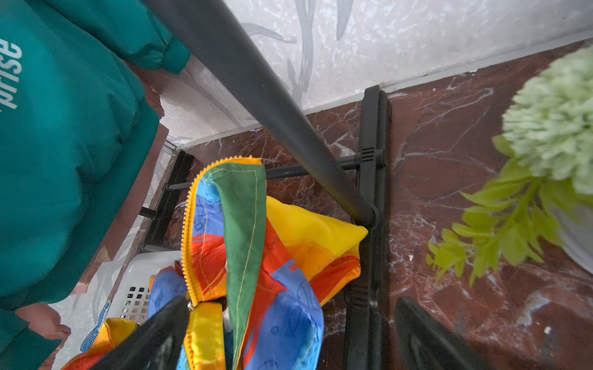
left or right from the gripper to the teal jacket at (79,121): left
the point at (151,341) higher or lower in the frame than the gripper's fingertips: lower
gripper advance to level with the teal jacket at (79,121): 6.4 in
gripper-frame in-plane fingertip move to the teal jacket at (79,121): 8.9 in left and 1.8 in up
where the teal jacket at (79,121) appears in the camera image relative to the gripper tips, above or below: above
